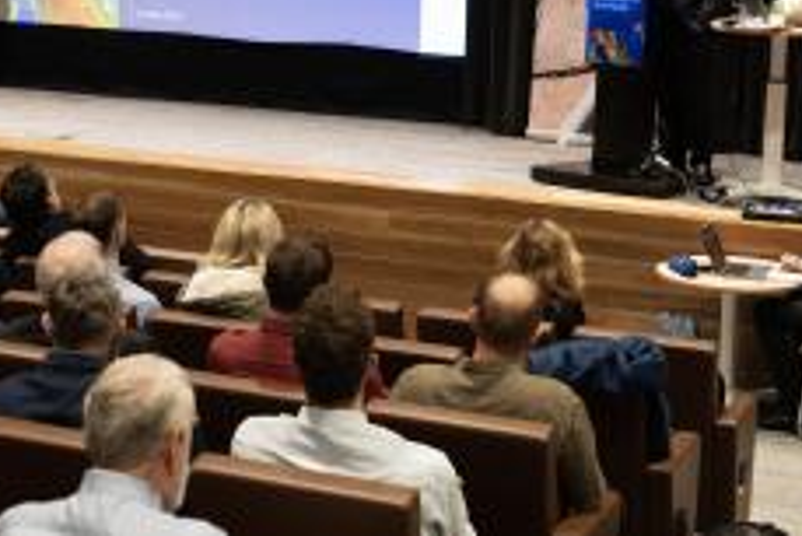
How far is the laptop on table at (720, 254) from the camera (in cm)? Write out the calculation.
Endpoints: (704, 224), (742, 273)
Actual span ≈ 22.8 cm
Apparent span = √((742 − 704)² + (273 − 224)²) = 62 px
Focal length ≈ 1850 px
Depth = focal length × actual span / apparent span = 1850 × 22.8 / 62 = 680.3 cm
